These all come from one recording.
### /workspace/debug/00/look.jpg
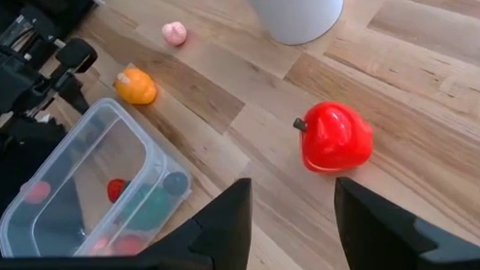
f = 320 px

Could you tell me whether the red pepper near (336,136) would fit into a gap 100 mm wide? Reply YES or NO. YES
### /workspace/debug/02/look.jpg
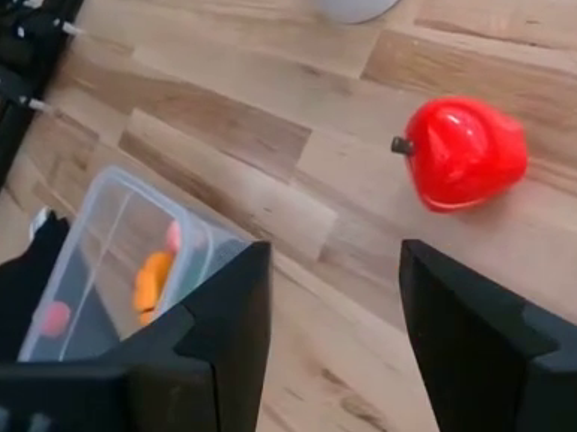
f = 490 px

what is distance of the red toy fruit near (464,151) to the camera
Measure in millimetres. 228 mm
